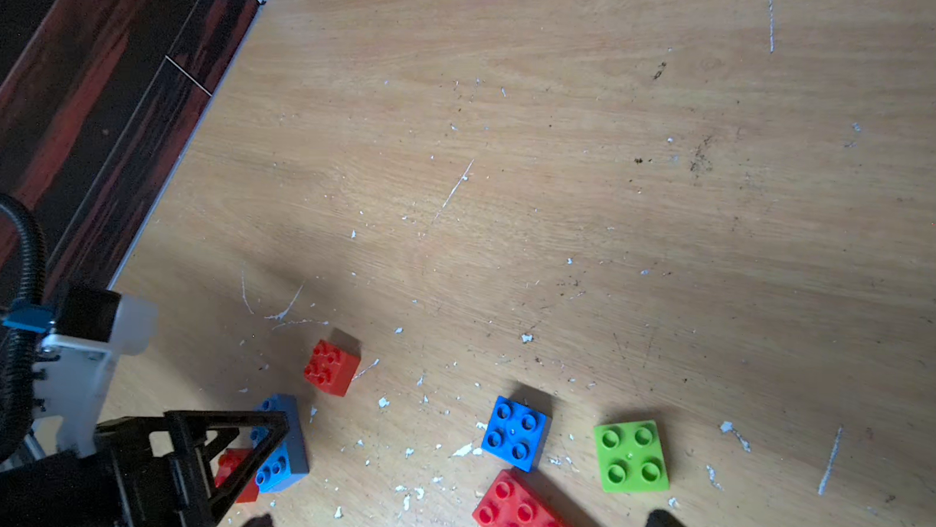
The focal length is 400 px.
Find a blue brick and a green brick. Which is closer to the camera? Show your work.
Blue brick: at (518, 426), depth ≈ 23.4 cm
Green brick: at (632, 466), depth ≈ 20.4 cm
Comparison: 20.4 < 23.4
Closer to the camera: green brick
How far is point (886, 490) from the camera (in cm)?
17.8
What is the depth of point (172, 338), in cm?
43.6
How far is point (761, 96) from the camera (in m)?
0.252
